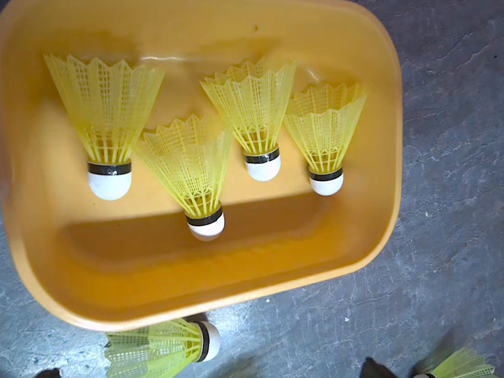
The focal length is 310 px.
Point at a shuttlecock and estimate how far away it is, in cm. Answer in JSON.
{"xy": [153, 365], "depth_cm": 18.0}
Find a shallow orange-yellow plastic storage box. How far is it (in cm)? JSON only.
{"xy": [113, 265], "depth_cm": 21.5}
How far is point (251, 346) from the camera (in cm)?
27.1
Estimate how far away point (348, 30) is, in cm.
20.7
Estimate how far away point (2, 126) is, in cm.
13.4
